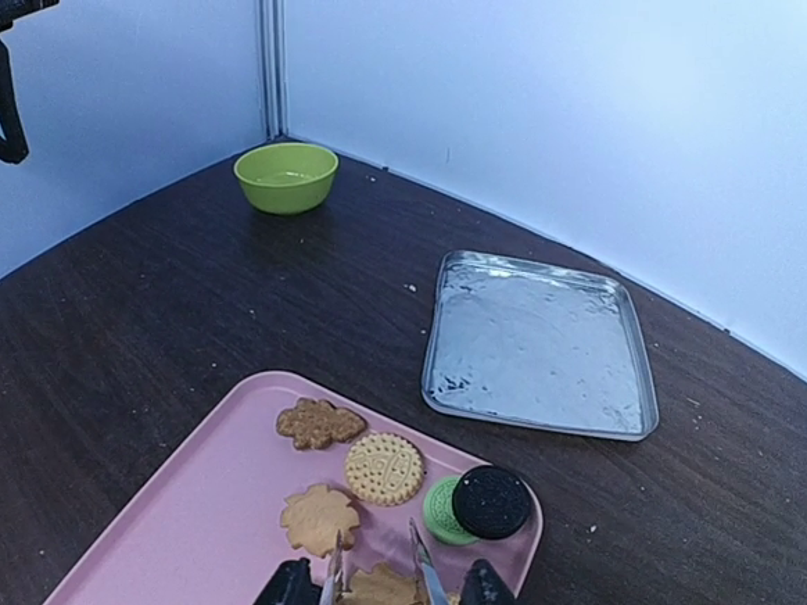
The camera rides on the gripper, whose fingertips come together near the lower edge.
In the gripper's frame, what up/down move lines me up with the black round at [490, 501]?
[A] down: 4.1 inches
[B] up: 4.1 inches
[A] down: 4.1 inches
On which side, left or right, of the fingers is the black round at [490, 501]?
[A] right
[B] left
[A] right
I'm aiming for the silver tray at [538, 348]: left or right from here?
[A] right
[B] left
[A] right
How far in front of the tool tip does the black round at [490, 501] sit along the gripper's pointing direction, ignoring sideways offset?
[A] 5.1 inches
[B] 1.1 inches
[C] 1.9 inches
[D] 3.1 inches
[A] 5.1 inches
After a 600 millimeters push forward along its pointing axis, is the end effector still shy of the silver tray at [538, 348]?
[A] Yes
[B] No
[B] No
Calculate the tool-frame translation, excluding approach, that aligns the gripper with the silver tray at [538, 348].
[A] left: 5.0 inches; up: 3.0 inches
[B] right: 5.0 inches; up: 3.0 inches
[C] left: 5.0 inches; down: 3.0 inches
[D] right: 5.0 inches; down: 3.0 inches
[D] right: 5.0 inches; down: 3.0 inches
